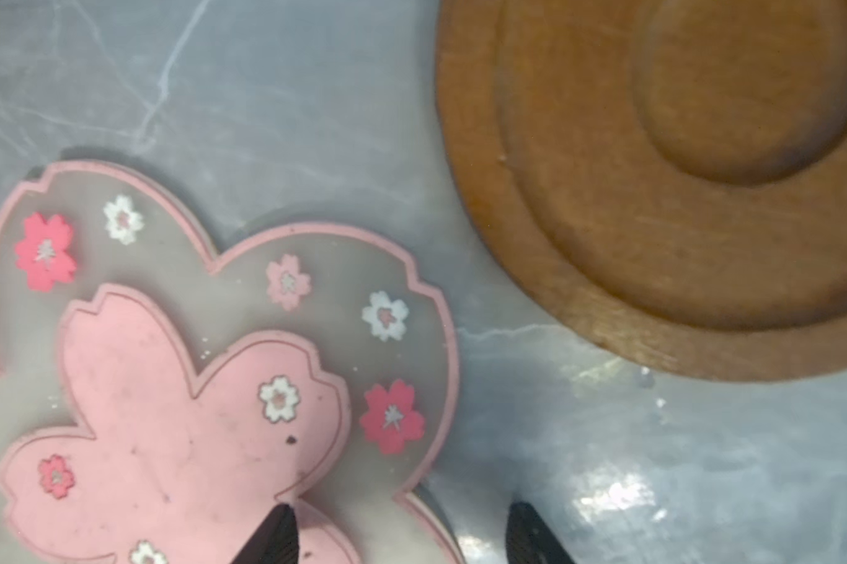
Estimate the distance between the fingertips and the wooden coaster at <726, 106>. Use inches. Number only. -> 4.0
